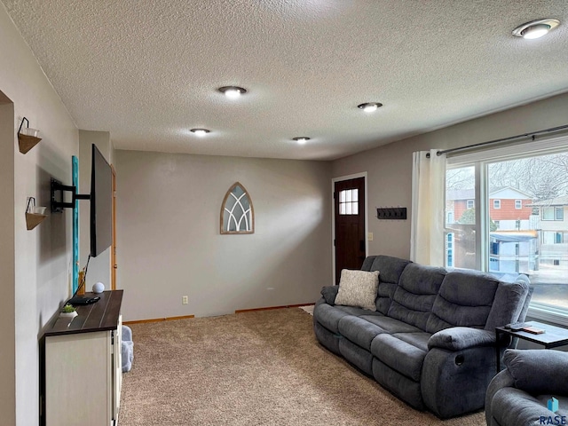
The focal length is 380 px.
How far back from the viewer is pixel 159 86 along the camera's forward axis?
268 centimetres

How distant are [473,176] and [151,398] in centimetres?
355

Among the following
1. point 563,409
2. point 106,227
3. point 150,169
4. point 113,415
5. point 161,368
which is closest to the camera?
point 563,409

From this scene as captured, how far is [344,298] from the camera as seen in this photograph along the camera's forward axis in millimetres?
4340

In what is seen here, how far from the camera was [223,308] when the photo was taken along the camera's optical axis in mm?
5727

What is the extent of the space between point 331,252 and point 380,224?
58.3 inches

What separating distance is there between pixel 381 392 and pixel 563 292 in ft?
5.39

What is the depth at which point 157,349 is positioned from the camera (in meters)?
4.20

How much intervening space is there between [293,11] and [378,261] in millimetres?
3307

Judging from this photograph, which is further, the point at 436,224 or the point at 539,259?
the point at 436,224

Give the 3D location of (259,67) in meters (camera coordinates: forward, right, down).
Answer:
(2.35, -0.15, -0.90)

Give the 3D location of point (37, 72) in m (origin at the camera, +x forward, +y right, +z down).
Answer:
(2.26, -1.46, -0.84)

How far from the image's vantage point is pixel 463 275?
3.31 metres

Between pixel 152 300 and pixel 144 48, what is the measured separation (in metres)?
4.03

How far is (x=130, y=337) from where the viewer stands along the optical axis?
392 cm

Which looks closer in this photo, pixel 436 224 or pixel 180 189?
pixel 436 224

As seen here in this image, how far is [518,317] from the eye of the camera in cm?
288

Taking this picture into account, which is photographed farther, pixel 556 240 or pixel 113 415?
pixel 556 240

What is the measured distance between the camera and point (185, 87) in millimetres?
2703

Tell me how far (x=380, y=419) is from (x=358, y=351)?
804 millimetres

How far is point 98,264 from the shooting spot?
402 centimetres

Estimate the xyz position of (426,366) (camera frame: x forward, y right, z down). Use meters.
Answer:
(2.74, 1.03, 1.11)

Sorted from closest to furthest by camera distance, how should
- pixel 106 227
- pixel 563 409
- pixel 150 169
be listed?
pixel 563 409
pixel 106 227
pixel 150 169
